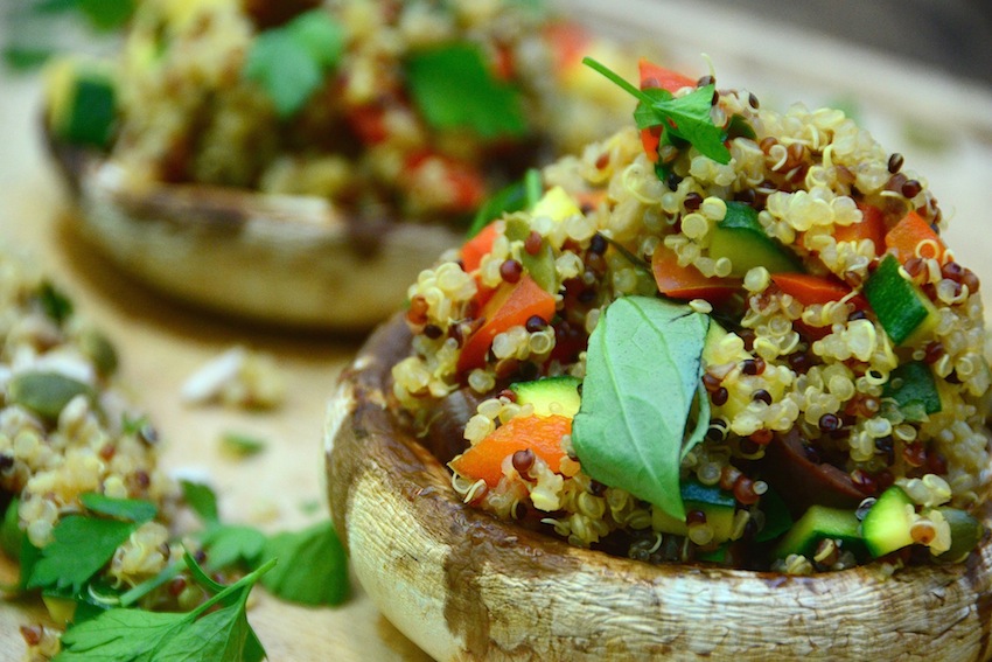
the diced carrot at (512, 443) broader than 2 centimetres Answer: no
Measure how far the diced carrot at (512, 443) and the parsley sprig at (675, 115) are from each other. In cm, please. Roughly is fine. Write numbers in words. Answer: five centimetres
